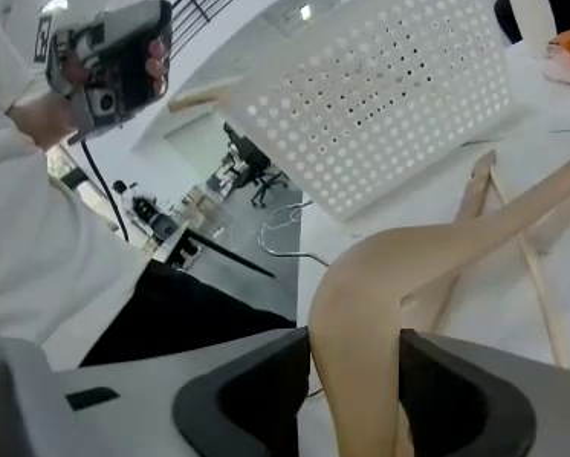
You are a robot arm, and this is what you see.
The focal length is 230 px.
* **depth to the spot at pixel (555, 338) (mm):** 70
* **camera-to-spot at pixel (148, 130) distance (mm):** 4635
* **sensor-to-spot at pixel (491, 353) distance (mm):** 57
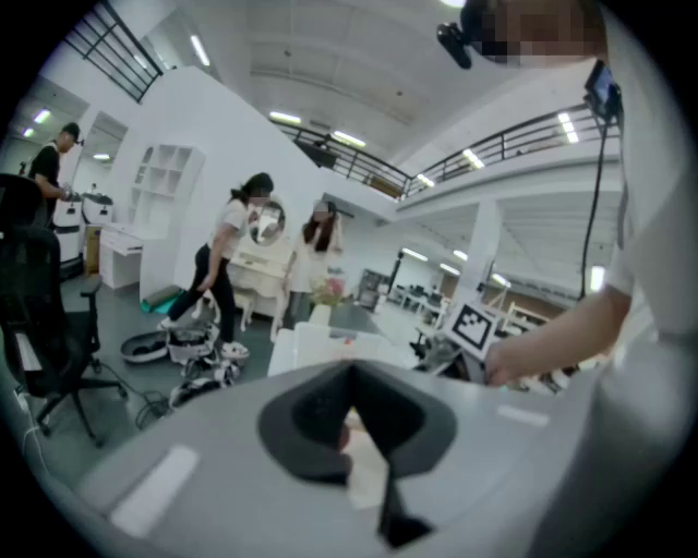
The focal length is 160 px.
* **depth to the spot at pixel (346, 261) (mm):** 4537
* **camera-to-spot at pixel (381, 258) distance (mm):** 4833
* **sensor-to-spot at pixel (260, 308) distance (mm):** 1938
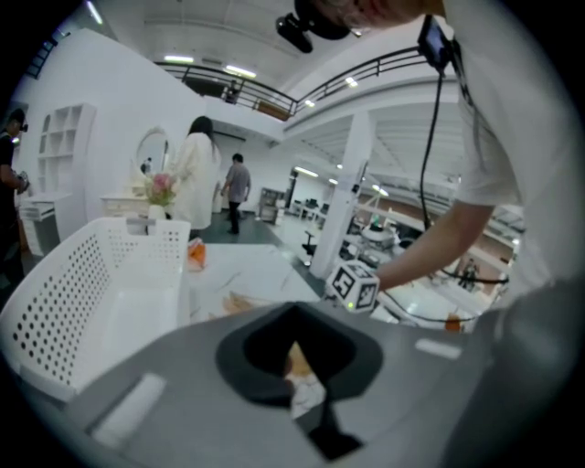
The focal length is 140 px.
* **depth to the spot at pixel (404, 132) (mm):** 1561
* **camera-to-spot at pixel (298, 164) distance (mm):** 4634
* **sensor-to-spot at pixel (331, 131) distance (mm):** 2166
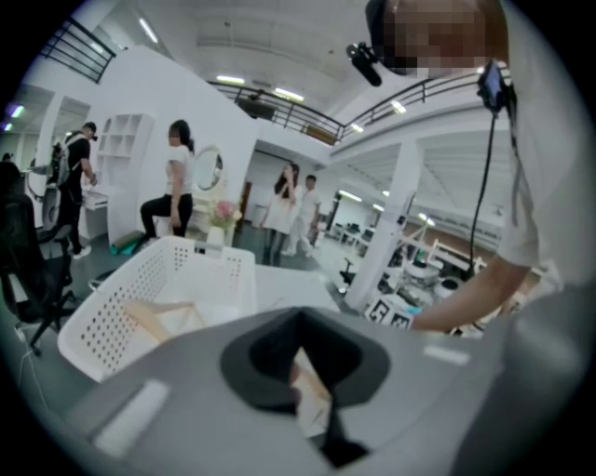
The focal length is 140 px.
* **depth to the spot at pixel (399, 278) (mm):** 1365
* **camera-to-spot at pixel (191, 297) distance (mm):** 356
* **sensor-to-spot at pixel (331, 172) distance (mm):** 4428
